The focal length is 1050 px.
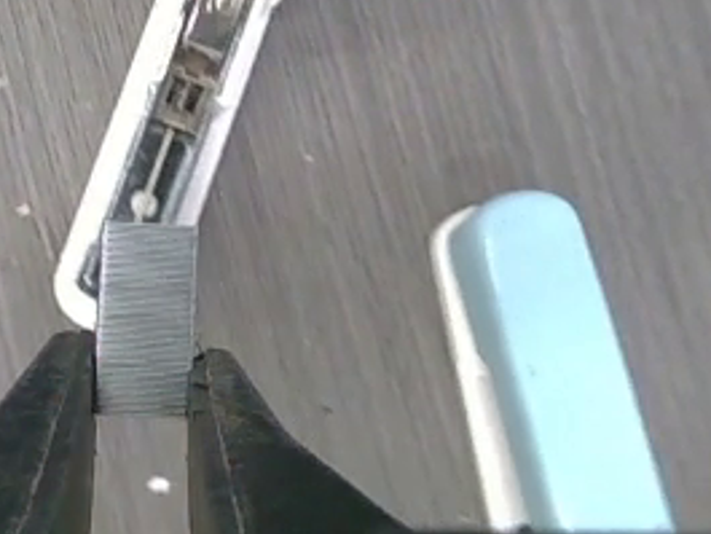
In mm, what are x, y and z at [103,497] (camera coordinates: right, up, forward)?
(-65, -60, 268)

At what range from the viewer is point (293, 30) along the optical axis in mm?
288

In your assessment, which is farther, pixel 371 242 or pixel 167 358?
pixel 371 242

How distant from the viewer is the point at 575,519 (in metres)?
0.252

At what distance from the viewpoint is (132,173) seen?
0.827 ft

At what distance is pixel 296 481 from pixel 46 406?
3.2 cm

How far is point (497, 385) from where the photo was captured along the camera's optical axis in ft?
0.872

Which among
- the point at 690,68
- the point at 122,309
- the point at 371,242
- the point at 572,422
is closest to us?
the point at 122,309

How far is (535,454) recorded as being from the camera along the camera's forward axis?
0.836 ft

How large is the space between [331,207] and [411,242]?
2.4cm

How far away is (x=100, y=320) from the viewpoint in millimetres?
130

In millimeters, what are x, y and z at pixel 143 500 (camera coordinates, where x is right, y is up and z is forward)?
(-55, -61, 271)

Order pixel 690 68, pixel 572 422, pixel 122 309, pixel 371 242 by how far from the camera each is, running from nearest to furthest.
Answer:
pixel 122 309 → pixel 572 422 → pixel 371 242 → pixel 690 68

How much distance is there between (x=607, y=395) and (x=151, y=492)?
0.115 meters

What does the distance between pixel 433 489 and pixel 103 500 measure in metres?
0.089

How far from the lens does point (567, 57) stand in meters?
0.309

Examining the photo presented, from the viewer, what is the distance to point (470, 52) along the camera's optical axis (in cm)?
30.1

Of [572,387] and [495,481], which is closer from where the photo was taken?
[572,387]

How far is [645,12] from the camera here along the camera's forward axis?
316 millimetres

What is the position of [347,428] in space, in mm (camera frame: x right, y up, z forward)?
(-3, -43, 287)

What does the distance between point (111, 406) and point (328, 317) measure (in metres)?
0.160

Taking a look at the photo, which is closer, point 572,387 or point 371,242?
point 572,387

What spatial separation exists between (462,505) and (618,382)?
0.060 meters
